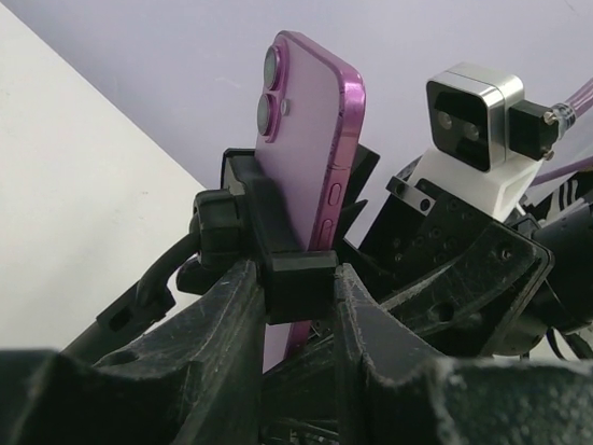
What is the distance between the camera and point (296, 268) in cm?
13.5

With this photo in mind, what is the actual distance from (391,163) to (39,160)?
460 mm

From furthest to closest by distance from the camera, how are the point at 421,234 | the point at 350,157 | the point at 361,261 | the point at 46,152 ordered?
the point at 46,152, the point at 361,261, the point at 421,234, the point at 350,157

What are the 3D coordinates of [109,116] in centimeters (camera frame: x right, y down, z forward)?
(-23.1, -13.0, 58.2)

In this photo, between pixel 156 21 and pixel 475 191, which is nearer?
pixel 475 191

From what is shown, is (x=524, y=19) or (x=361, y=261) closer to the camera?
(x=361, y=261)

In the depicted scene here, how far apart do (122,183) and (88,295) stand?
17.1 centimetres

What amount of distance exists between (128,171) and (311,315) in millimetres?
448

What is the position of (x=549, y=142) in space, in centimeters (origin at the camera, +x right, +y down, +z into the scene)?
(11.2, -3.5, 20.0)

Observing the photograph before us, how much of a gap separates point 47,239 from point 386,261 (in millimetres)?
280

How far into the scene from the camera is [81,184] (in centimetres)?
45.6

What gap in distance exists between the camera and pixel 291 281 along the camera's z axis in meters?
0.136

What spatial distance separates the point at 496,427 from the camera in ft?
0.099

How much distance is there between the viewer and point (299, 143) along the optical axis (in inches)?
5.81

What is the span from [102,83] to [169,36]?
0.116 metres

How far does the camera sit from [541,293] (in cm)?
24.0

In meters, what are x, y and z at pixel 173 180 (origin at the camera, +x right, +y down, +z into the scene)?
(-0.157, -0.054, 0.604)

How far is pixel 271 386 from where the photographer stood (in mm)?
160

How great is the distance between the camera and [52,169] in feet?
1.435

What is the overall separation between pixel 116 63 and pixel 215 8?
15.4cm

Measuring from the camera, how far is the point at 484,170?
8.65 inches

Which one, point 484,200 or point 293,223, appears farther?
point 484,200

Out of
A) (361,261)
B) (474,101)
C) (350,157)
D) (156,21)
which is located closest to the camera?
(350,157)
